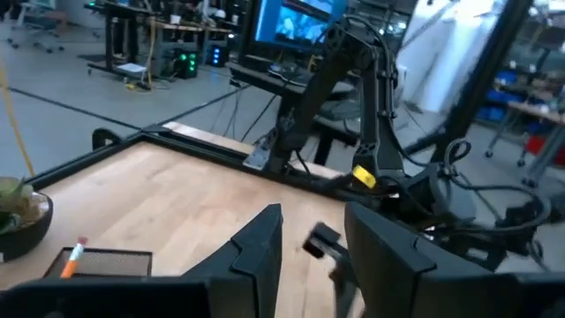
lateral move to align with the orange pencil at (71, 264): Left 8 inches.
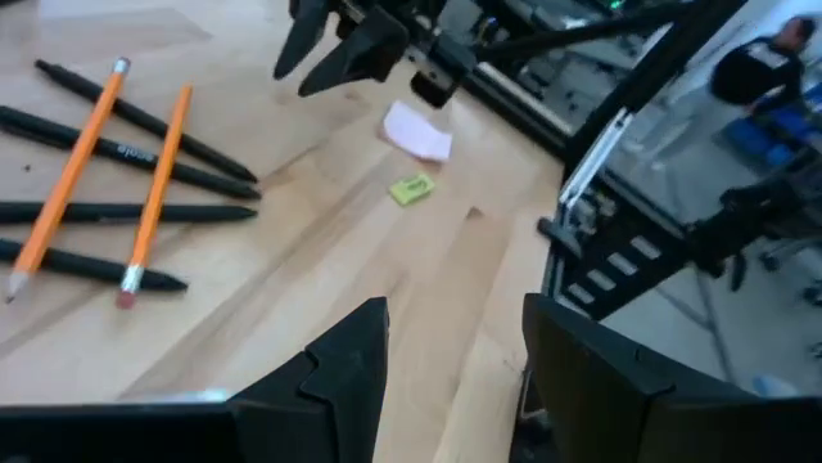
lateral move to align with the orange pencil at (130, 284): Left 6 inches.
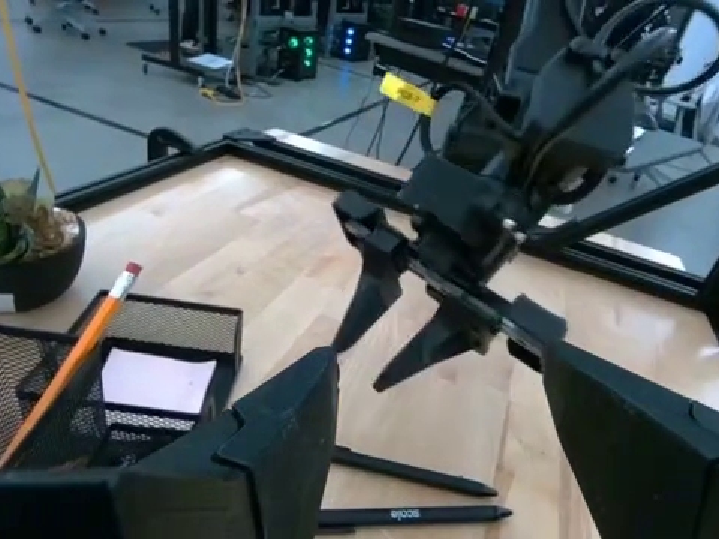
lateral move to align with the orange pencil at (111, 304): Left 6 inches.
